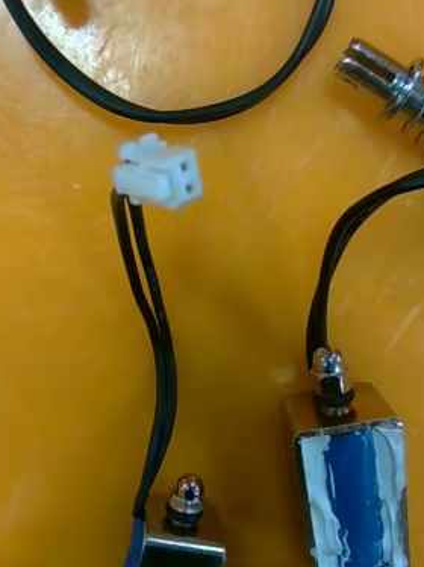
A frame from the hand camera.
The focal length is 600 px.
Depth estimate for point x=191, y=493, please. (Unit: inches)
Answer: 3.5 inches
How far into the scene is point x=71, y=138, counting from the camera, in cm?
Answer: 9.2 centimeters
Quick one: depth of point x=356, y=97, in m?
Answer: 0.097 meters
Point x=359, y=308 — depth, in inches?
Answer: 4.0 inches
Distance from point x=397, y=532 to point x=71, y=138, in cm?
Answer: 7.8 centimeters
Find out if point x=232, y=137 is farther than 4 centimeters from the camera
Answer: yes
